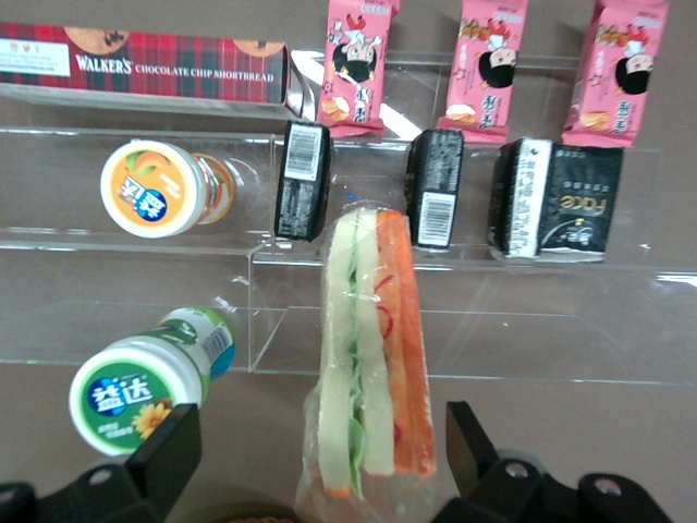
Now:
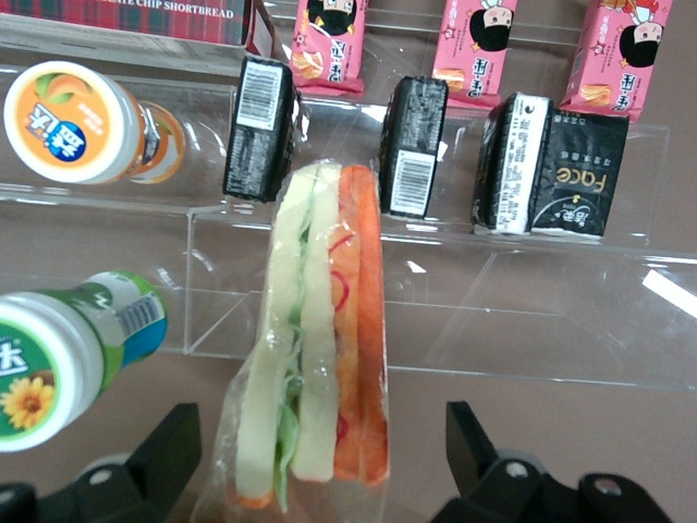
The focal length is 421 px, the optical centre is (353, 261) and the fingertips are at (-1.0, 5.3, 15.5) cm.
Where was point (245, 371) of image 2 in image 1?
[318, 390]
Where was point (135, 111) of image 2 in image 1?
[202, 174]
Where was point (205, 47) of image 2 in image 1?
[249, 105]
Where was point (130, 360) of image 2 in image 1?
[212, 381]
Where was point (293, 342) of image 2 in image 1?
[353, 367]
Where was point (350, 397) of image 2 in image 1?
[401, 409]
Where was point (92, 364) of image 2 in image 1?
[196, 390]
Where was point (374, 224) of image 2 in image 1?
[408, 263]
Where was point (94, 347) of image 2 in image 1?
[195, 376]
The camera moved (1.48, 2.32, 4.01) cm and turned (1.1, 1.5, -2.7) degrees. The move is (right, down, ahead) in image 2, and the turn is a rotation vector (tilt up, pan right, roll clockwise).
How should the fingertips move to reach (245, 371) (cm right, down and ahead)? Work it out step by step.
Same point in image 1: (318, 390)
Lens distortion: small
With the camera's turn undone = (318, 390) rotated by (-1.1, -1.5, 2.7) degrees = (300, 397)
Disparity in x = 300 - 245 = 55 px
Pixels from centre = 300 - 353 = -53 px
Depth = (focal length * move right - pixels from centre * move ahead) / disparity = (421 * 1.48 - (-53) * 4.01) / 55 = (623.08 - (-212.53)) / 55 = 835.61 / 55 = 15.2 cm
Right of the camera = (x - centre x) * depth / focal length = (245 - 353) * 15.2 / 421 = -3.9 cm
Down from the camera = (y - centre y) * depth / focal length = (371 - 261) * 15.2 / 421 = 4.0 cm
From the fingertips = (right, down, depth) - fingertips = (-3.9, 4.0, 15.2) - (-1.0, 5.3, 15.5) = (-2.9, -1.3, -0.3) cm
Between the fingers? maybe
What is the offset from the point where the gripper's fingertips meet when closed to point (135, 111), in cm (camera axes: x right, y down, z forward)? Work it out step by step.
Same point in image 1: (202, 174)
Lens distortion: small
With the camera's turn undone = (202, 174) rotated by (-1.1, -1.5, 2.7) degrees = (194, 174)
Disparity in y = 174 - 111 = 63 px
Pixels from centre = 174 - 261 = -87 px
Depth = (focal length * move down - pixels from centre * move ahead) / disparity = (421 * 2.32 - (-87) * 4.01) / 63 = (976.72 - (-348.87)) / 63 = 1325.59 / 63 = 21.0 cm
Right of the camera = (x - centre x) * depth / focal length = (135 - 353) * 21.0 / 421 = -10.9 cm
Down from the camera = (y - centre y) * depth / focal length = (111 - 261) * 21.0 / 421 = -7.5 cm
From the fingertips = (right, down, depth) - fingertips = (-10.9, -7.5, 21.0) - (-1.0, 5.3, 15.5) = (-9.9, -12.8, 5.5) cm
Between the fingers? no
